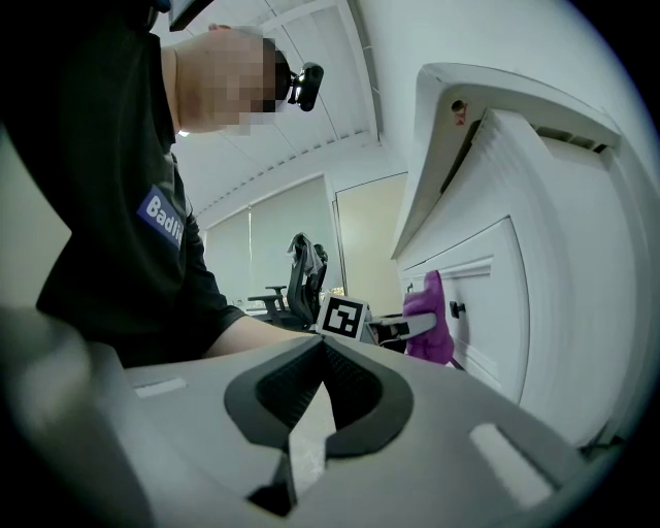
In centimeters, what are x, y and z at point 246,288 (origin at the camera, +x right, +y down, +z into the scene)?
(-158.2, 54.0, 281.1)

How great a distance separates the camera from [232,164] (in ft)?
7.362

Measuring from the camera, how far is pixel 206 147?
5.677 ft

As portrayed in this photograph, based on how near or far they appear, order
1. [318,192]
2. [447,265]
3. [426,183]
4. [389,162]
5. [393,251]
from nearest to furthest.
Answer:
[426,183] → [447,265] → [393,251] → [389,162] → [318,192]

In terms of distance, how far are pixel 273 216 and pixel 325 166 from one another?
129.4 centimetres

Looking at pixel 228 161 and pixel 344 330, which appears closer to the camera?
pixel 344 330

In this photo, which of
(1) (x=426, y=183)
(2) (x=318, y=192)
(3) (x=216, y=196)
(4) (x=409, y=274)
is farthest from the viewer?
(3) (x=216, y=196)

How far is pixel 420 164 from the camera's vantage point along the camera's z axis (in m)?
0.175

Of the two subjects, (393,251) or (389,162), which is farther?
(389,162)

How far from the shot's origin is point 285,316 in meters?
1.389

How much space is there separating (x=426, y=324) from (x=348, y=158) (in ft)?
8.841

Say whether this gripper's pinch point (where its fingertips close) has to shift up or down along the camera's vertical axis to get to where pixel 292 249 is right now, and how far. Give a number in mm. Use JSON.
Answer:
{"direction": "up", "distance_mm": 158}

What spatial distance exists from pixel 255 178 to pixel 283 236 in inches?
56.02

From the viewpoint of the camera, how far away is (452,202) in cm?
20.5

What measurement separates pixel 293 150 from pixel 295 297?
2.425 metres

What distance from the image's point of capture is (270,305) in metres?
1.408

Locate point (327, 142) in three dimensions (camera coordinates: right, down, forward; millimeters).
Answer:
(-15, -1979, 2257)

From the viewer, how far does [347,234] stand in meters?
1.624

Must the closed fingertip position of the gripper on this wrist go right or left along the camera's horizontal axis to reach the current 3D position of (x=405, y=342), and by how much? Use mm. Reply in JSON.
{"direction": "right", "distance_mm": 146}

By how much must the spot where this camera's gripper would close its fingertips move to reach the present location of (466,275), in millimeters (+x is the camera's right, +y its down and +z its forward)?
(222, -29, 89)

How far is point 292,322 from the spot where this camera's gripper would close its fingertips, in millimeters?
1382

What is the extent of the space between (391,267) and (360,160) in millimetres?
1829

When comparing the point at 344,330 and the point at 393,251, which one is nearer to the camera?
the point at 344,330

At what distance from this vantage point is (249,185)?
2.847 m

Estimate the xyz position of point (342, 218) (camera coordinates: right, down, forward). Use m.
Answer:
(0.163, -0.477, 1.710)

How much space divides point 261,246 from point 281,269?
644mm

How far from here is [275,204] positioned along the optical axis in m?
2.820
